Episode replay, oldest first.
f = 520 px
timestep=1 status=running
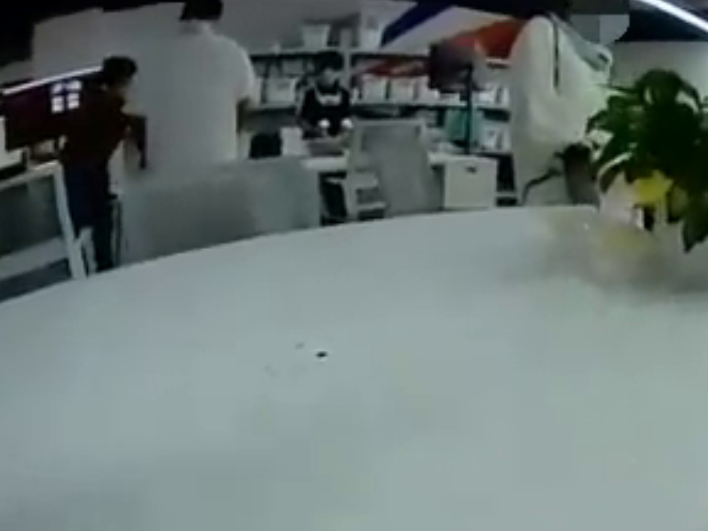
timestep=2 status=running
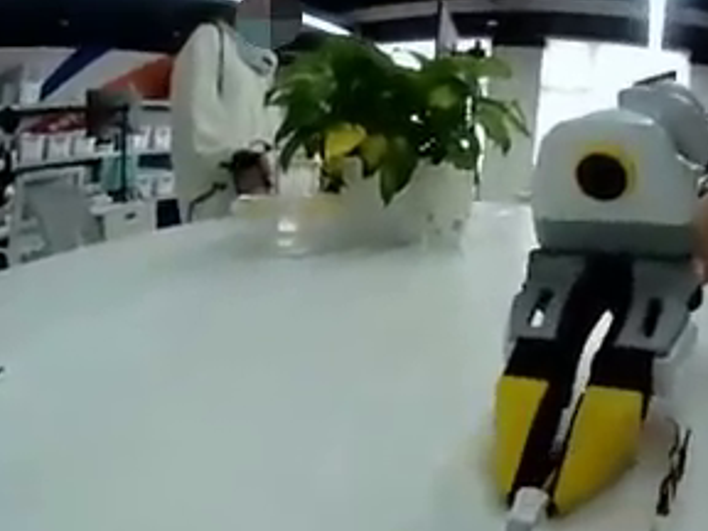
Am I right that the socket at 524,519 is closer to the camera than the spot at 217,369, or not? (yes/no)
Yes
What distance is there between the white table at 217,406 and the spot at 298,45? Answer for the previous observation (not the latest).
5.804 m
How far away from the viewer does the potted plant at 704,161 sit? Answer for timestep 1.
0.586 m
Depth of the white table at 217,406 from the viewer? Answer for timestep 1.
0.429 m
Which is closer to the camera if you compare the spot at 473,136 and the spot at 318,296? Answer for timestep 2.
The spot at 318,296
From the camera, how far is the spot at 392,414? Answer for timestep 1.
0.393 m
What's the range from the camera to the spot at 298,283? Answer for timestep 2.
0.533 m
